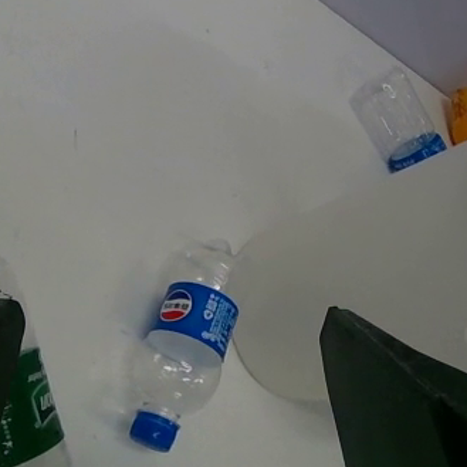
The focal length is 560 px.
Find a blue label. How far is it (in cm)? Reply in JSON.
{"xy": [196, 311], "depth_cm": 39.0}
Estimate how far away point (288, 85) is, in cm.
60.9
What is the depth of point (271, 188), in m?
0.551
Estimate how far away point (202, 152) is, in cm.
50.3
